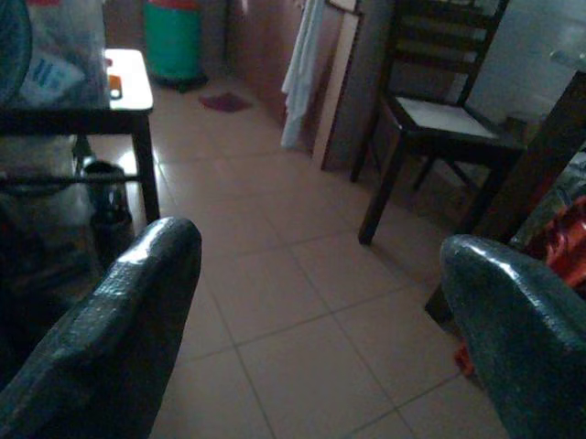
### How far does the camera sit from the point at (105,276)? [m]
0.07

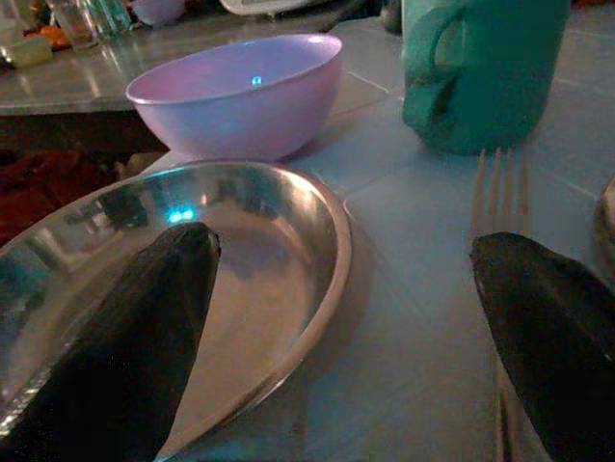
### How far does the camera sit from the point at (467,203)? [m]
0.18

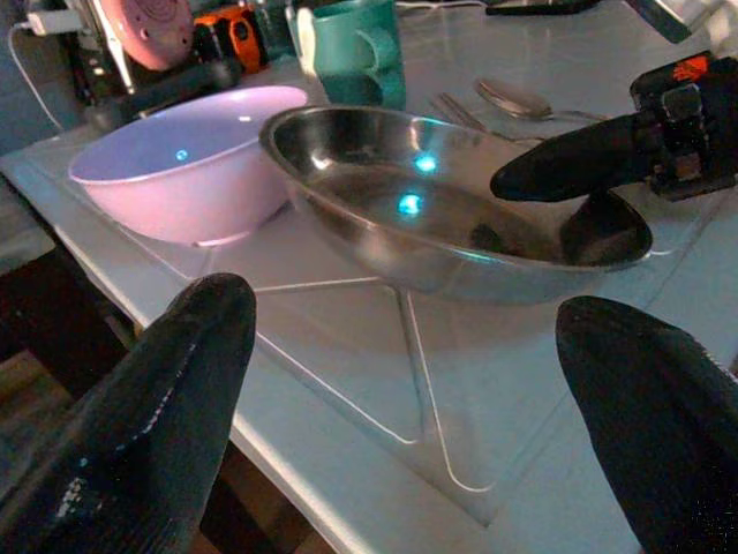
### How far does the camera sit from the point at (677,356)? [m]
0.07

